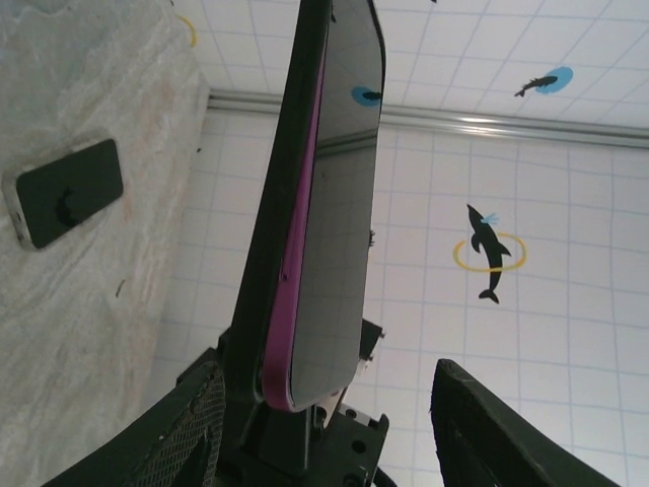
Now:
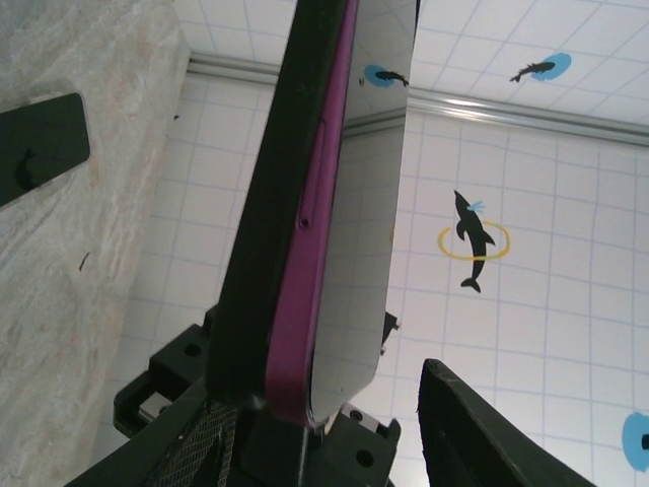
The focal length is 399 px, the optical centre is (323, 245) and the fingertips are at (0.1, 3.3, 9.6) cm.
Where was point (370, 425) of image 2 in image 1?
[363, 420]
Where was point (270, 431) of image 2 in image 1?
[279, 426]
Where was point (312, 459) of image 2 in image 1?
[315, 448]
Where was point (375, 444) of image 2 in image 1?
[367, 435]
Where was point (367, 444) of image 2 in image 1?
[361, 436]
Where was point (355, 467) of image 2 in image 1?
[350, 453]
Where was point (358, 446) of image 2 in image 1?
[353, 438]
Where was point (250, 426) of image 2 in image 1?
[265, 422]
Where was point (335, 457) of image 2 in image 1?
[333, 446]
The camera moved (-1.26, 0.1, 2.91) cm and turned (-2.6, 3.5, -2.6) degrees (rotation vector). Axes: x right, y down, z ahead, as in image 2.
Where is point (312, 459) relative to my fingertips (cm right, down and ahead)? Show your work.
Match in image 1: (315, 448)
Lens distortion: small
Corrected for the turn = (315, 448) rotated by (2.6, -3.5, 2.6) degrees = (282, 425)
Shift in y = 425 − 459 = -34 px
Pixels from centre = 425 − 245 = 180 px
Depth = (focal length × move down − pixels from centre × move ahead) / shift = (399 × 0.1 − 180 × 2.91) / (-34) = (39.9 − 523.8) / (-34) = -483.9 / (-34) = 14.2 cm
Right of the camera = (x − centre x) × depth / focal length = (312 − 323) × 14.2 / 399 = -0.4 cm
Down from the camera = (y − centre y) × depth / focal length = (459 − 245) × 14.2 / 399 = 7.6 cm
From the fingertips = (right, down, depth) − fingertips = (-0.4, 7.6, 14.2) − (0.1, 3.3, 9.6) = (-0.5, 4.3, 4.6) cm
Would closing now pinch that exact spot? no
